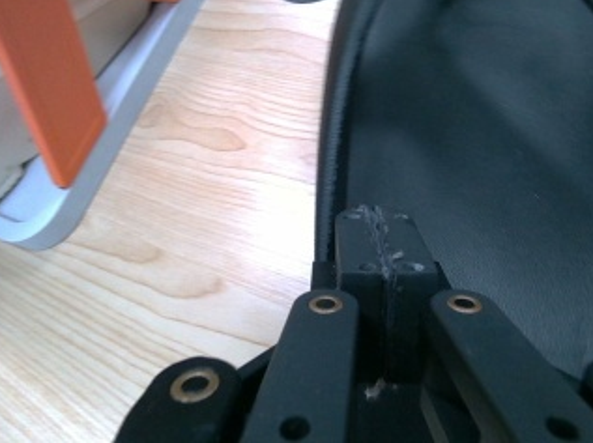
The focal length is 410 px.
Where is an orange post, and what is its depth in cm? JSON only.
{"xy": [28, 25], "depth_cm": 14.8}
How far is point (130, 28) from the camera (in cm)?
20.6
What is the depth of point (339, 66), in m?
0.178
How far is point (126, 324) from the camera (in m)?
0.164
